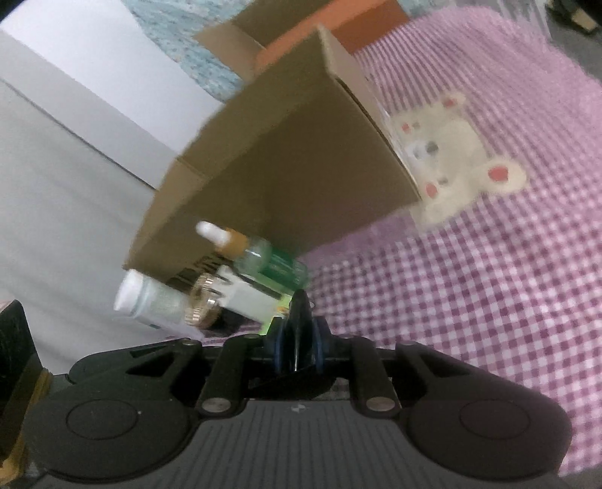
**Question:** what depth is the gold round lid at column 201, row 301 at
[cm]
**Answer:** about 26.3 cm

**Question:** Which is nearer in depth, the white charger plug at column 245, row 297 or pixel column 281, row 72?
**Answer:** the white charger plug at column 245, row 297

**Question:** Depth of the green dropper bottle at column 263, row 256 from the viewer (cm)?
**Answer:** about 20.8 cm

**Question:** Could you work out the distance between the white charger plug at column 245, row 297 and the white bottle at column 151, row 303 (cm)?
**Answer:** about 12.0 cm

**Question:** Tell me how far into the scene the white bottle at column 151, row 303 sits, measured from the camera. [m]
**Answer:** about 0.266 m

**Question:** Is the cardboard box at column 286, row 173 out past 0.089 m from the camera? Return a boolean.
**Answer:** true

